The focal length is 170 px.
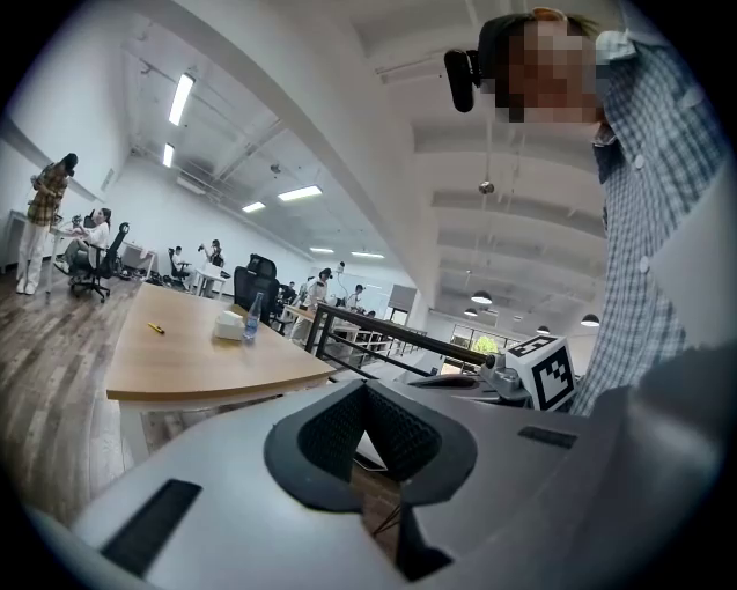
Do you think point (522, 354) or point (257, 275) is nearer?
point (522, 354)

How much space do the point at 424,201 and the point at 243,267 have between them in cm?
312.8

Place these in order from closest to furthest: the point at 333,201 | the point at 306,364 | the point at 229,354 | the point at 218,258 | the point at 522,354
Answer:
1. the point at 522,354
2. the point at 229,354
3. the point at 306,364
4. the point at 218,258
5. the point at 333,201

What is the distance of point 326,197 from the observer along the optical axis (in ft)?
13.38

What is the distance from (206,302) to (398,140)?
2612 mm

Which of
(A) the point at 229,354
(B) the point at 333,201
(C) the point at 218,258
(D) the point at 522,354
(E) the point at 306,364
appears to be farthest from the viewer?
(B) the point at 333,201

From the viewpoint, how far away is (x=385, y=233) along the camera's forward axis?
2270 millimetres

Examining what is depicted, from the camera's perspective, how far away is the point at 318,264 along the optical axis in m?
6.11

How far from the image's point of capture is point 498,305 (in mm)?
5591

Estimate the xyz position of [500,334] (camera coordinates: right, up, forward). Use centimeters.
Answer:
(485.9, -146.3, 549.5)

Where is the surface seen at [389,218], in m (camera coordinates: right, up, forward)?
(0.260, 0.957, 2.061)

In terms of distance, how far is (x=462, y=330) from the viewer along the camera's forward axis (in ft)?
19.50

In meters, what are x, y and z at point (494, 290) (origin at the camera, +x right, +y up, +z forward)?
(4.575, 0.153, 5.575)

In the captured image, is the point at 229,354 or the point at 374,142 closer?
the point at 229,354

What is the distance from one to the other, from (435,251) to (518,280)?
9.717 feet

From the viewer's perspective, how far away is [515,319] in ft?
17.43

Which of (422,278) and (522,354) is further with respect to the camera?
(422,278)

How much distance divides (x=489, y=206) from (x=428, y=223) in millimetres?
1297

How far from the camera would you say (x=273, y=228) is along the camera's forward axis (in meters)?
5.60

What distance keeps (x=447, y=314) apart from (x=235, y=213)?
812.7cm

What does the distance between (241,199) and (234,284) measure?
5.06 meters

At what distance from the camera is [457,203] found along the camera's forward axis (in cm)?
311.0

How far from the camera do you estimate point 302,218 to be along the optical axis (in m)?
5.45
